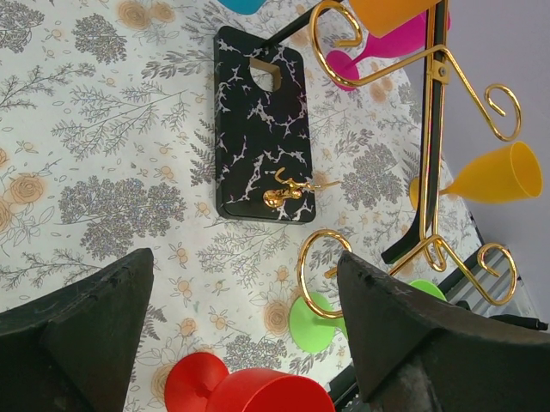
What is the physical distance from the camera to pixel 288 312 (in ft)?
1.53

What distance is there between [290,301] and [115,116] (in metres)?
0.30

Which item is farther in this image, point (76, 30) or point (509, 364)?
point (76, 30)

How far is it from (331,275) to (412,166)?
0.29 m

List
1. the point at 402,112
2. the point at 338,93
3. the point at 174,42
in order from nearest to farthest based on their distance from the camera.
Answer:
the point at 174,42 → the point at 338,93 → the point at 402,112

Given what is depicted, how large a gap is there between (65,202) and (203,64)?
25.2 centimetres

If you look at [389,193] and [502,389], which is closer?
[502,389]

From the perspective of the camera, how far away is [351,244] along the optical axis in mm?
555

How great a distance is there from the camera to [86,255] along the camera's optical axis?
13.80 inches

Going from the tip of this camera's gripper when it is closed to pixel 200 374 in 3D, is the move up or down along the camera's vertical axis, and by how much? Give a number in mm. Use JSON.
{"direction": "down", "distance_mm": 158}

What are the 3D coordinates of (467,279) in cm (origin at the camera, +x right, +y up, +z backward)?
(35.0, -13.5, -69.8)

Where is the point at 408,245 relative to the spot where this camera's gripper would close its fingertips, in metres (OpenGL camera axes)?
(0.118, -0.011, -0.149)

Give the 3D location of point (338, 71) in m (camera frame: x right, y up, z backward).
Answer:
(0.104, 0.224, -0.626)

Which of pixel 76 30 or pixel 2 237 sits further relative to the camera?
pixel 76 30

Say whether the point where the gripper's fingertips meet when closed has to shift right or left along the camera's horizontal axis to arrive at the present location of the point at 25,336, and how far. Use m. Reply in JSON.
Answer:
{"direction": "left", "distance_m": 0.031}

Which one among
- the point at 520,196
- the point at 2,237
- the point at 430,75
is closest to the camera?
the point at 430,75

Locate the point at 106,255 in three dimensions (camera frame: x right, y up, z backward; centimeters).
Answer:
(-17.0, -5.0, -36.2)

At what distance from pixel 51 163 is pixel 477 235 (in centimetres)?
74.1

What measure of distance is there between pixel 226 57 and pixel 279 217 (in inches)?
8.66

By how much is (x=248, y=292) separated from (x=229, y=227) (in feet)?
0.27

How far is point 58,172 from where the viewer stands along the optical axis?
35.3cm

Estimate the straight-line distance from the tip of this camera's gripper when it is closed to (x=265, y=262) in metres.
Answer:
0.32

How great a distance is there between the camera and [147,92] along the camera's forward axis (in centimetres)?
42.7

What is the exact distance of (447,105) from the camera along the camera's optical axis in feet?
2.55

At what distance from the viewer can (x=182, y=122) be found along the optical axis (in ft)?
1.46

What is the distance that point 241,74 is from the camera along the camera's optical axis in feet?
1.60

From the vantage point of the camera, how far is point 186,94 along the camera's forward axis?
1.498 feet
